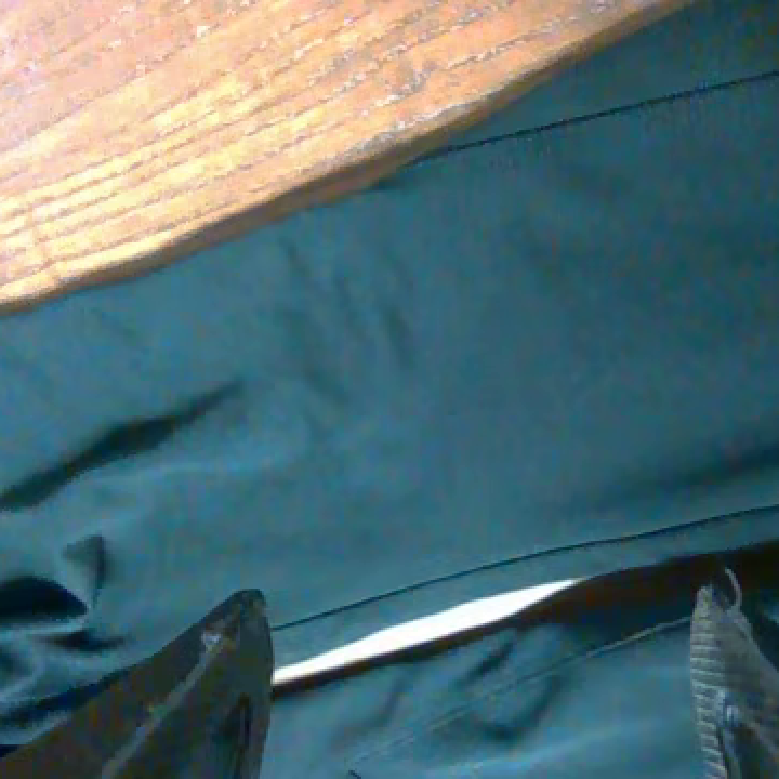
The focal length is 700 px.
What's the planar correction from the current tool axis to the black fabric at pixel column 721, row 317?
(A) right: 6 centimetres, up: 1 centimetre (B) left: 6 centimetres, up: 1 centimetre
(A)

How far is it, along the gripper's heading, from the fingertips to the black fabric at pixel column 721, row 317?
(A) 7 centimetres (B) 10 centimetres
(B)

